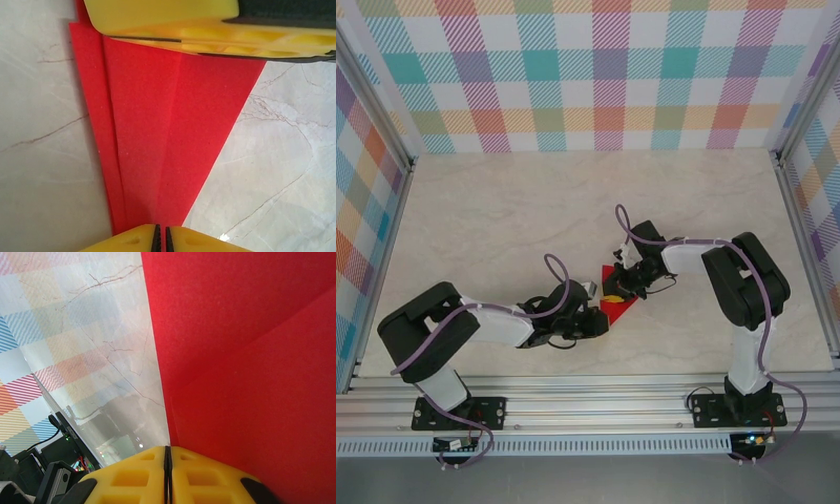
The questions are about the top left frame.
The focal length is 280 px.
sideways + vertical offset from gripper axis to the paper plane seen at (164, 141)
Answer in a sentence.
In its own frame, the gripper should go toward the paper plane seen at (164, 141) by 0.1 centimetres right and 2.8 centimetres up.
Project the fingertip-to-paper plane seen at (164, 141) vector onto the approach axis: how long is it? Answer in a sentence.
Moving straight along its axis, the tool tip reaches the level of the paper plane seen at (164, 141) after 1.7 centimetres.
